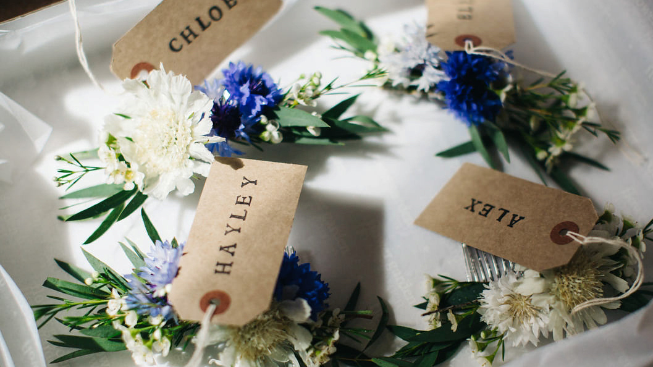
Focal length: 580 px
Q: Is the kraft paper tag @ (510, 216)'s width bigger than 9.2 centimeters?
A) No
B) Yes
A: A
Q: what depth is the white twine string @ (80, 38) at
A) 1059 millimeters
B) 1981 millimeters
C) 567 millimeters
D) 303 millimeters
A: D
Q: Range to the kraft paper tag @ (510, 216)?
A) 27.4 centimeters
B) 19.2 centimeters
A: A
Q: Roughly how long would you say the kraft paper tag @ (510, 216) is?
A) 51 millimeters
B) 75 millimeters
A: B
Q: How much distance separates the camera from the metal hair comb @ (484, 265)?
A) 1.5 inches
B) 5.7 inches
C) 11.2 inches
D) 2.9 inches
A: C
